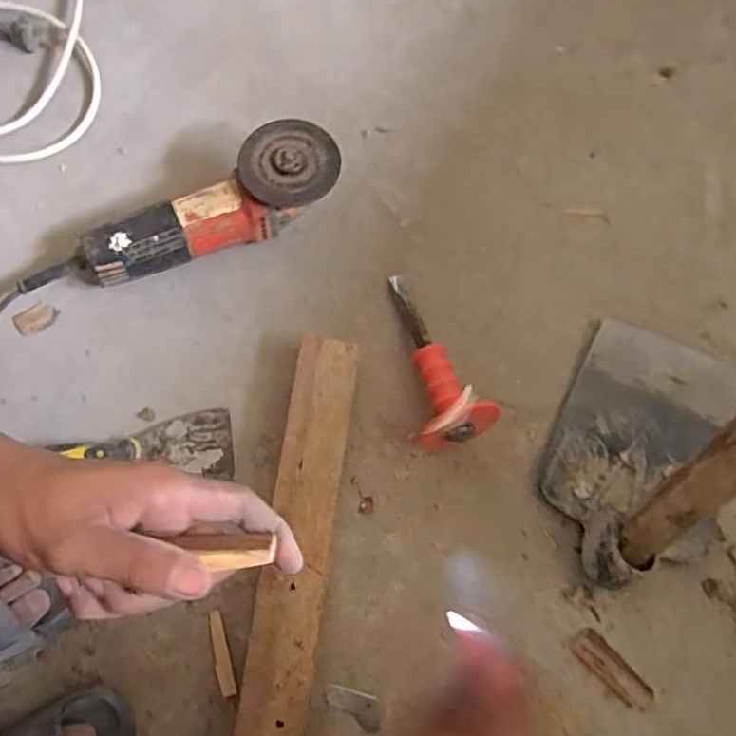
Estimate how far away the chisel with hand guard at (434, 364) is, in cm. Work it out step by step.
Endpoints: (398, 277), (434, 450)
True size: about 17.5 cm
Size in pixels = sqrt((434 - 398)^2 + (450 - 277)^2) = 177 px
Focal length: about 590 px
Distance from the camera = focal length * true size / size in pixels = 590 * 17.5 / 177 = 58.3 cm
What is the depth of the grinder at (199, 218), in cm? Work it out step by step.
Endpoints: (95, 285), (332, 138)
True size: about 29.0 cm
Size in pixels = sqrt((332 - 95)^2 + (285 - 138)^2) = 279 px
Distance from the camera = focal length * true size / size in pixels = 590 * 29.0 / 279 = 61.3 cm
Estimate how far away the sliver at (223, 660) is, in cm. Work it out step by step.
Endpoints: (210, 611), (231, 700)
True size: about 8.3 cm
Size in pixels = sqrt((231 - 210)^2 + (700 - 611)^2) = 91 px
Distance from the camera = focal length * true size / size in pixels = 590 * 8.3 / 91 = 53.8 cm
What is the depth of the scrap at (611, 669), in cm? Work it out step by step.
Endpoints: (576, 634), (647, 708)
True size: about 9.4 cm
Size in pixels = sqrt((647 - 576)^2 + (708 - 634)^2) = 103 px
Distance from the camera = focal length * true size / size in pixels = 590 * 9.4 / 103 = 53.8 cm
